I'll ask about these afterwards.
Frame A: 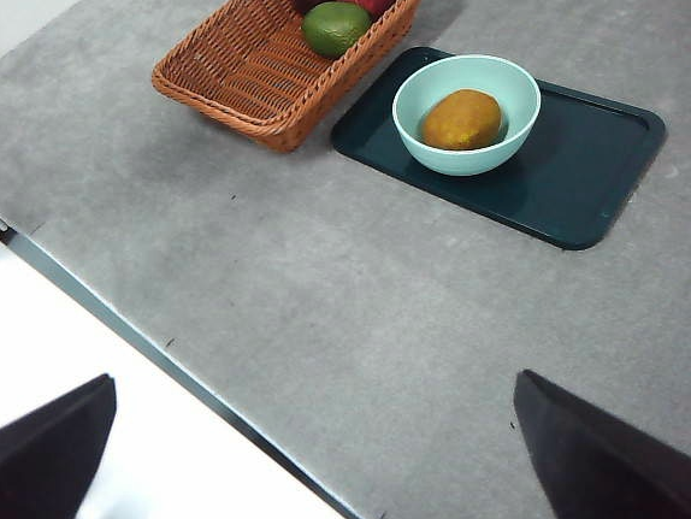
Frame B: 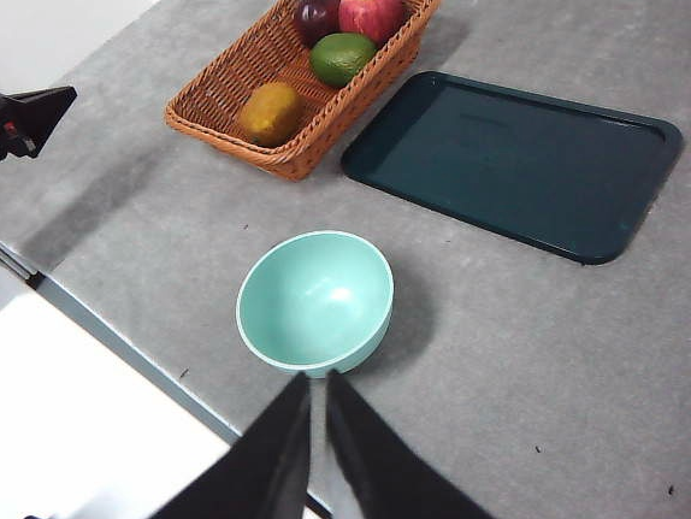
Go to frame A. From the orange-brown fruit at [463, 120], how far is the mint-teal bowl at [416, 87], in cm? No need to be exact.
6 centimetres.

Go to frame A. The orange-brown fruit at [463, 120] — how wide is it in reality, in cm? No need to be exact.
6 centimetres.

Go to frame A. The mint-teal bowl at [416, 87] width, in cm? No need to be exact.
12 centimetres.

